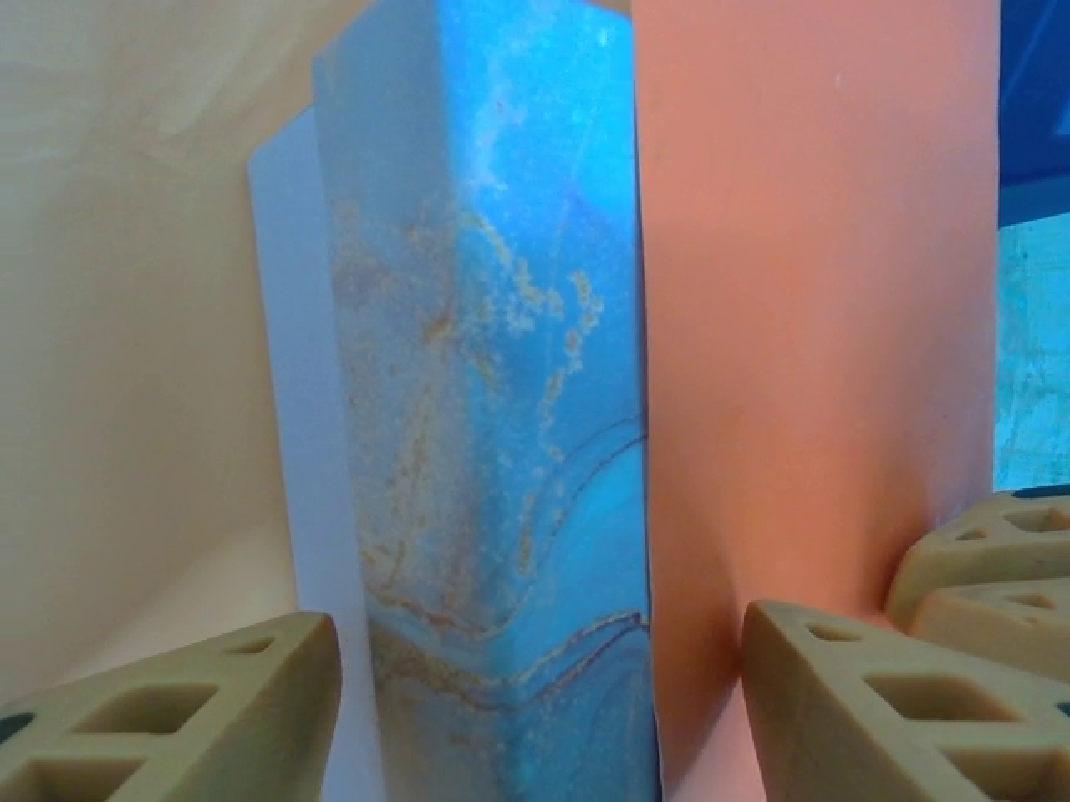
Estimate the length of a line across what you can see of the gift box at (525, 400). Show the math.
True span ≈ 3.5 cm
Opposite edges: (347, 407), (641, 396)
Apparent span = √((641 - 347)² + (407 - 396)²) = 294 px
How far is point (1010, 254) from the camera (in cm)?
37.8
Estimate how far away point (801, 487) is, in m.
0.104
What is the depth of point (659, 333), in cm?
8.0
